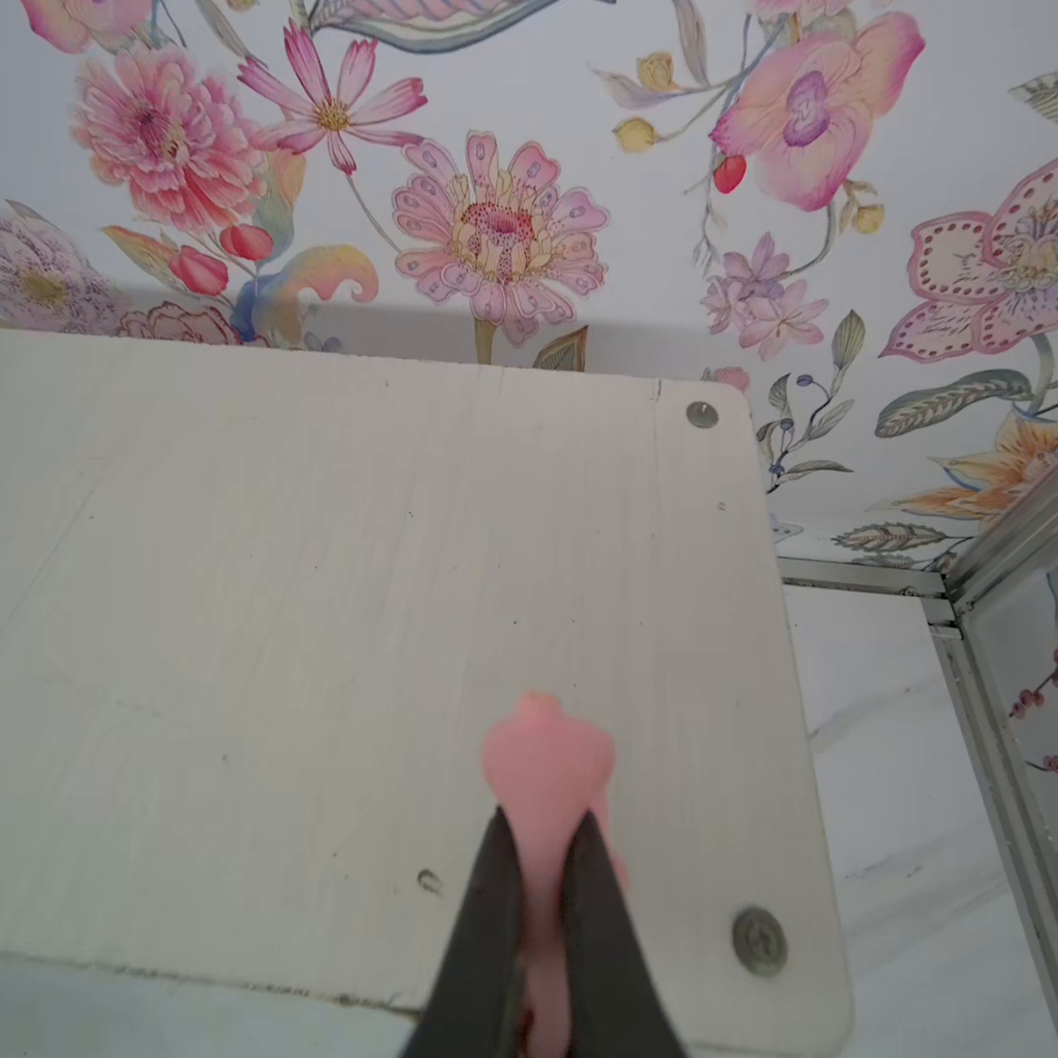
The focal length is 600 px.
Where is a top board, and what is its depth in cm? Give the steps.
Location: (167, 600)
Endpoints: (254, 989), (303, 353)
Size in the image = √((303 - 254)² + (989 - 353)²) = 638 px
Real size ≈ 20.0 cm
Depth = focal length · real size / size in the image = 600 · 20.0 / 638 = 18.8 cm
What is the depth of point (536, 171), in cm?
37.7
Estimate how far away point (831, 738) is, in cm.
50.8
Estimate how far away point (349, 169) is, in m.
0.388
